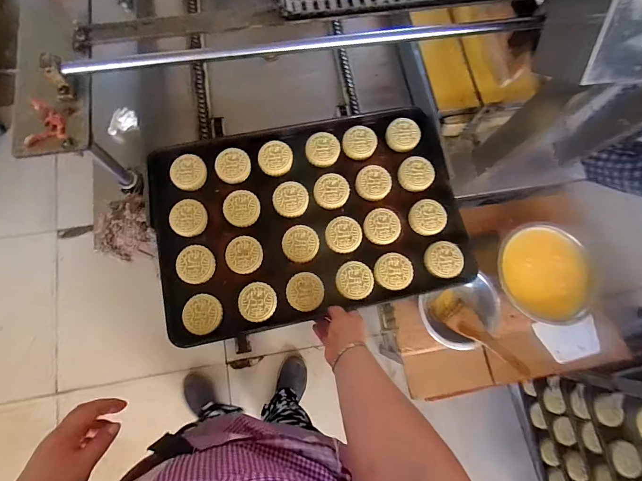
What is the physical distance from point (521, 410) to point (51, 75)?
5.009ft

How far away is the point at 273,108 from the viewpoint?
0.83m

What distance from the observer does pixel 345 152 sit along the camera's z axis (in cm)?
72.5

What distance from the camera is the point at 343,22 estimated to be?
0.81 metres

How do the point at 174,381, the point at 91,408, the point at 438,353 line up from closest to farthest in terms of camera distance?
the point at 91,408
the point at 438,353
the point at 174,381

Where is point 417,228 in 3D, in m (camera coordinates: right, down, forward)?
(0.193, -0.026, 0.693)

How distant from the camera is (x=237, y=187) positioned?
676 millimetres

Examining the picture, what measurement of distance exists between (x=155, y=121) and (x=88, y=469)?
668mm

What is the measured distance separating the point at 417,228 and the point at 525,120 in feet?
0.90

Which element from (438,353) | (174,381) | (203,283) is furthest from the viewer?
(174,381)

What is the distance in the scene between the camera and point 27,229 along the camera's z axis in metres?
1.22

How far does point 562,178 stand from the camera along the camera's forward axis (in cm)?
81.8

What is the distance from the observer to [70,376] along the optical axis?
1.26 meters

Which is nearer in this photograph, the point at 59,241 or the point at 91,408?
the point at 91,408

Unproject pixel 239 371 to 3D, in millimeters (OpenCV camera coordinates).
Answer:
(-304, 481, 1253)

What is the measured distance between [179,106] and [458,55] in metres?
0.64

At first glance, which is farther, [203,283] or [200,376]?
[200,376]

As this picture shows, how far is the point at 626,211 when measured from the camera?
60.87 inches

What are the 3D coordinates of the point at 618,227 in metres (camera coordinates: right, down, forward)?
(1.302, -0.062, 1.559)

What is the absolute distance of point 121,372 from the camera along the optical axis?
4.610ft

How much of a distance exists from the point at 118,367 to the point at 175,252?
1086 millimetres

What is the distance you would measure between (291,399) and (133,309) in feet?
2.66

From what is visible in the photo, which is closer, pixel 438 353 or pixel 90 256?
pixel 438 353
